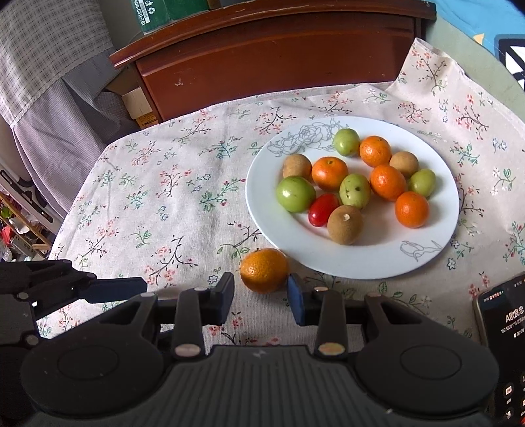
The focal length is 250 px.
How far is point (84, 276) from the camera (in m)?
0.138
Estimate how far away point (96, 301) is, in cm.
14.2
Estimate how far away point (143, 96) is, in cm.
45.6
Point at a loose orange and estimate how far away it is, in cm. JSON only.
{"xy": [264, 269], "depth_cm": 15.7}
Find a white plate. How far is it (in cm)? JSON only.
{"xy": [436, 236], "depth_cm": 15.3}
